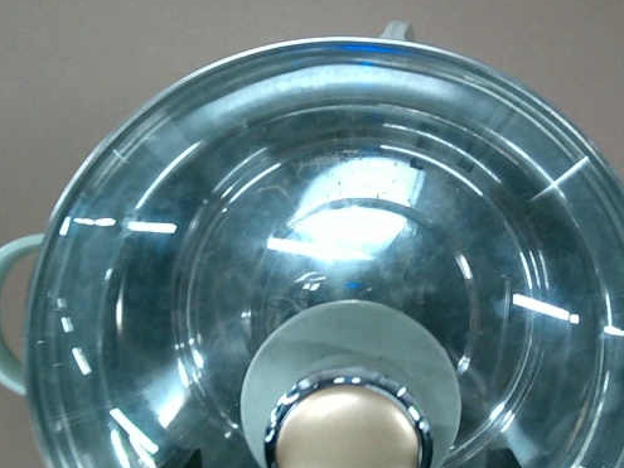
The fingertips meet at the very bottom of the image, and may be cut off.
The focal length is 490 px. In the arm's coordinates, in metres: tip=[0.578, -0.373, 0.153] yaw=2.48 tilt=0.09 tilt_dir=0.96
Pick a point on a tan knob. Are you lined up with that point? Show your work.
Tan knob: pixel (348, 444)
Spot straight below the gripper: (345, 459)
Offset right in the image ≈ 0.004 m
Offset up in the image ≈ 0.023 m
Image right, in the arm's axes = (cos(yaw), sin(yaw)) = (cos(2.48), sin(2.48)) = (-0.789, 0.614)
Image up, in the arm's axes = (-sin(yaw), cos(yaw)) = (-0.614, -0.789)
Move = offset right × image right + offset up × image up = 0.004 × (-0.789, 0.614) + 0.023 × (-0.614, -0.789) = (-0.017, -0.016) m
Goal = tip + move = (0.578, -0.373) + (-0.017, -0.016) = (0.561, -0.389) m
Length of the move = √((-0.017)² + (-0.016)²) = 0.023 m
Lined up (within 0.02 m)? 0.023 ≥ 0.02, so no
